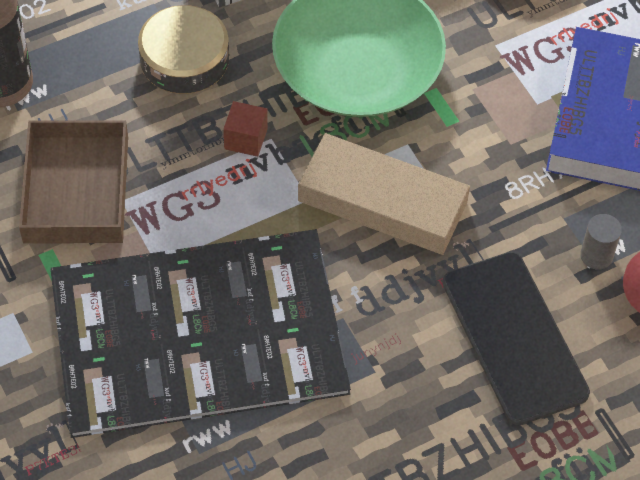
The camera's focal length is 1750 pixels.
Measure the cylinder at (600,241) to the can at (183,49), straight line. Reply in plain English. approx 43 centimeters
How much distance separates the camera from the tray at (74,182)? Reply in plain English. Roughly 160 centimeters from the viewpoint.
Measure the phone at (515,338) to the point at (365,390), straight line. Reply in plain English. About 14 centimeters apart.
Guess how far the cylinder at (600,241) is from the lens. Reply in plain English. 152 centimeters, roughly.
How far away from the viewer does the point at (263,240) sit? Reply in plain English. It's roughly 156 centimeters from the lens.
Does the can at (183,49) sit beyond the 400 centimeters mark from the camera? (Y/N) N
Find the distance between the phone at (515,338) and the camera. Reply in plain English. 151 centimeters from the camera.
Determine whether the point at (340,149) is positioned at a distance of less than 300 centimeters from the camera. (Y/N) Y
